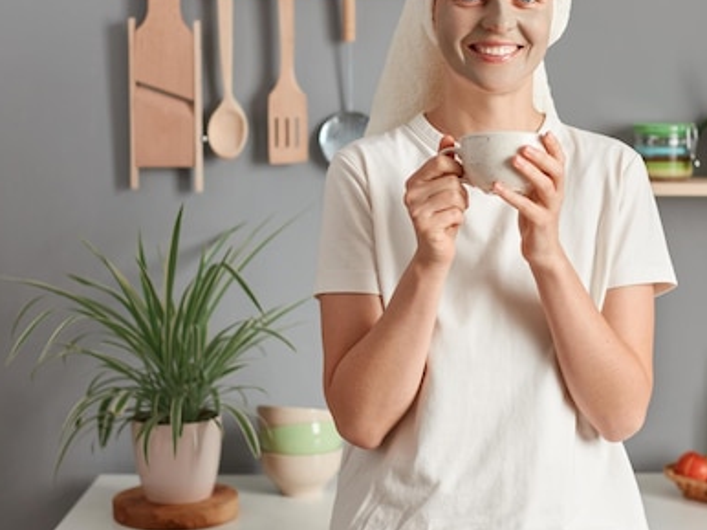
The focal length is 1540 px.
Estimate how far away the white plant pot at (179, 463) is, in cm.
224.4
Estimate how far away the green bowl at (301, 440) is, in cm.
233.6
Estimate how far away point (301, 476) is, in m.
2.355
